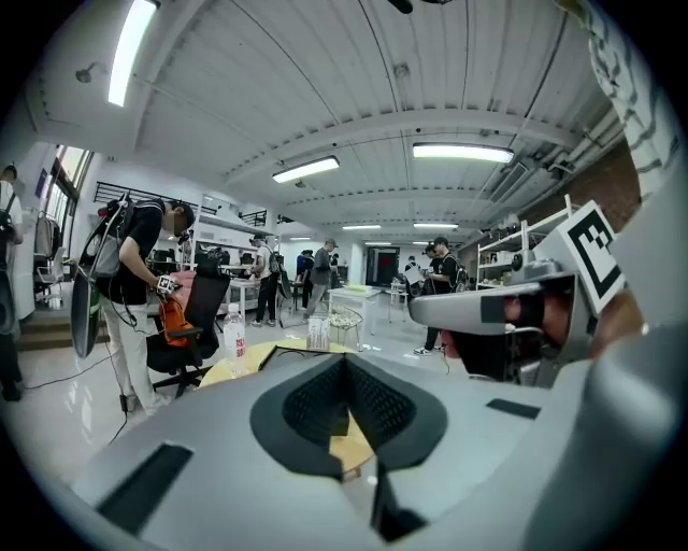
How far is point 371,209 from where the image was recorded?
14.556ft

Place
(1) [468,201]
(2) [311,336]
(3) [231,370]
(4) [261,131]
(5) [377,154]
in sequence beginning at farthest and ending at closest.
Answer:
1. (1) [468,201]
2. (5) [377,154]
3. (4) [261,131]
4. (2) [311,336]
5. (3) [231,370]

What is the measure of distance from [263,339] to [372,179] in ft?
11.194

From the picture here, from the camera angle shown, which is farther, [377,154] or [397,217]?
[397,217]

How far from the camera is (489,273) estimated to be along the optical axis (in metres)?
3.248

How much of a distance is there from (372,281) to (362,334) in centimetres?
324.3

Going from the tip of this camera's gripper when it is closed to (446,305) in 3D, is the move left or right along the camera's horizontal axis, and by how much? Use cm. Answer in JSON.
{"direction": "right", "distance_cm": 7.1}

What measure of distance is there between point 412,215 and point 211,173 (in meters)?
5.283

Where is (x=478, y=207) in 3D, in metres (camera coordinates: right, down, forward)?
(3.457, -1.738, 3.255)

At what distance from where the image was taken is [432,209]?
13.022 ft

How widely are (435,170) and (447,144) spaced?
1.176m

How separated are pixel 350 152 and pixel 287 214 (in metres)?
2.972

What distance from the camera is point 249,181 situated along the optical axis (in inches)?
117.45

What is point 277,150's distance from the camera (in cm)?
204.3

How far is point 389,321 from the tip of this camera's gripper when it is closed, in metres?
3.743

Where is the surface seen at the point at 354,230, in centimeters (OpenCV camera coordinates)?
(34.4, -142.0, 507.7)

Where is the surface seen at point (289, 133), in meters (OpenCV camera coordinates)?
(-0.748, -1.968, 1.777)

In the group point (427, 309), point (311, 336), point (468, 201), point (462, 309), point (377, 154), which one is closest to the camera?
point (462, 309)

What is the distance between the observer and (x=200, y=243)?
92.02 inches

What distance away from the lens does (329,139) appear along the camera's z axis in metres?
1.719

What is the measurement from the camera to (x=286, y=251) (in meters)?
5.894

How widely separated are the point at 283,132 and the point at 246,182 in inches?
71.80

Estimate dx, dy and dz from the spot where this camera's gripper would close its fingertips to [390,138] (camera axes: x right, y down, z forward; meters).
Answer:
(0.601, -1.820, 1.573)

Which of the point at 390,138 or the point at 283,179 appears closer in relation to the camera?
the point at 390,138

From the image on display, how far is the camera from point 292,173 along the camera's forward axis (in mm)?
2244

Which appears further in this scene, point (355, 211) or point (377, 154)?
point (355, 211)

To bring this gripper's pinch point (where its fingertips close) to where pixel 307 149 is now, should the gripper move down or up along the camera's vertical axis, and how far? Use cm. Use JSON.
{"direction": "up", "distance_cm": 181.7}
